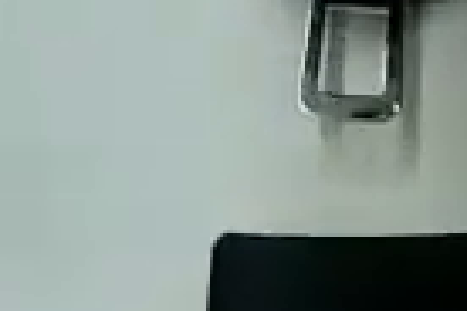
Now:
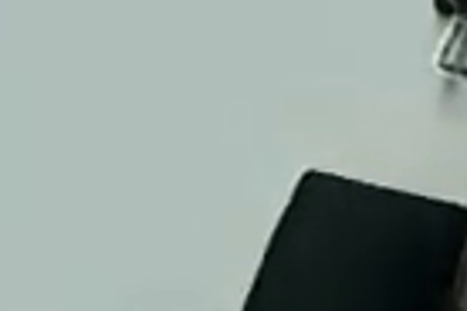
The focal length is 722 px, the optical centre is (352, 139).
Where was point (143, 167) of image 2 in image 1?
out of view
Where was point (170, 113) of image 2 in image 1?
out of view
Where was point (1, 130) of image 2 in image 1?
out of view
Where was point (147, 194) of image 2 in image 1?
out of view
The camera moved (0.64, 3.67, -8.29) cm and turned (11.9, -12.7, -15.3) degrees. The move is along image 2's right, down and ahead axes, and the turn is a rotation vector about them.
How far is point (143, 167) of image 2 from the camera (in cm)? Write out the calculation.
In image 1: out of view, so can't triangulate
Depth ≈ 23.7 cm
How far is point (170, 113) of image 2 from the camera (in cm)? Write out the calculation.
In image 1: out of view, so can't triangulate
Depth ≈ 25.3 cm
